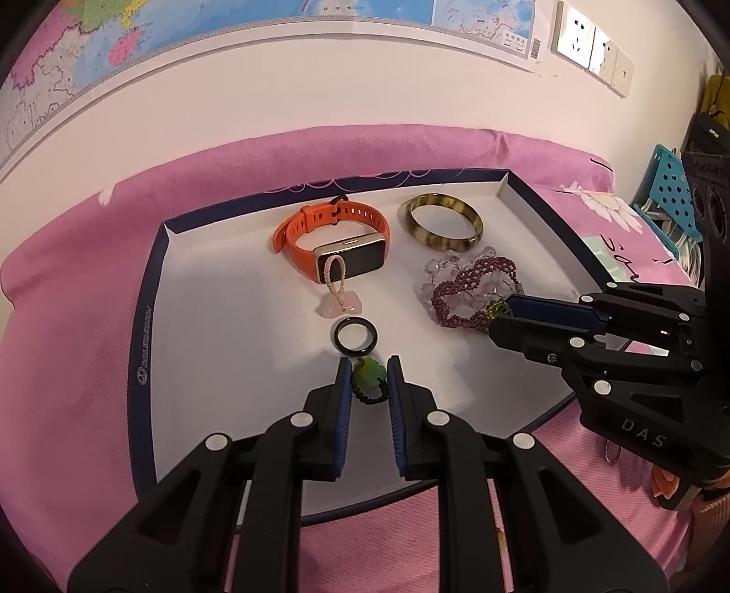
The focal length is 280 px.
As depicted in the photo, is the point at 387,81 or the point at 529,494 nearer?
the point at 529,494

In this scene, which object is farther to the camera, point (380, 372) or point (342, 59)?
point (342, 59)

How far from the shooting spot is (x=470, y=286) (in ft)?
0.52

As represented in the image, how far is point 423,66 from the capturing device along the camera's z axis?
202 mm

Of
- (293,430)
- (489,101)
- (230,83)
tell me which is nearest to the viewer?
(293,430)

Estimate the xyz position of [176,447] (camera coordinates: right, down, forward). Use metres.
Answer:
(-0.091, 0.073, 0.095)

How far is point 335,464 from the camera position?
66mm

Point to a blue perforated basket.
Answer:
(671, 182)

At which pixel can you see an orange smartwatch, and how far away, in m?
(351, 251), 0.152 m

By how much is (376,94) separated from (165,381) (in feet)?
0.92

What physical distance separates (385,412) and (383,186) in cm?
15.7

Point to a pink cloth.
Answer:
(82, 297)

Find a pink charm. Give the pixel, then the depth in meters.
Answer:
(340, 308), 0.152 meters

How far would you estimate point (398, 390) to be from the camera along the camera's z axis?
93mm

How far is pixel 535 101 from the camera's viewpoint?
0.25 m

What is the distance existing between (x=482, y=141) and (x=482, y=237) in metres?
0.15

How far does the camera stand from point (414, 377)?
0.13 metres

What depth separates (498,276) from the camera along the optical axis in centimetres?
16.1

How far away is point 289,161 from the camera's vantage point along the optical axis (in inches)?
8.79

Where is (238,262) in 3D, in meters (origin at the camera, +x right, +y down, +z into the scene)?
(-0.084, -0.020, 0.169)

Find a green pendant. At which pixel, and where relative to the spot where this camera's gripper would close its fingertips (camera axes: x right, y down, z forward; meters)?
(371, 372), offset (0.002, 0.000, -0.008)

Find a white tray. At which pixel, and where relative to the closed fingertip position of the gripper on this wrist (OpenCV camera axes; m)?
(219, 319), offset (-0.084, -0.020, 0.013)

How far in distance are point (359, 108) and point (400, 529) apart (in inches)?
12.24
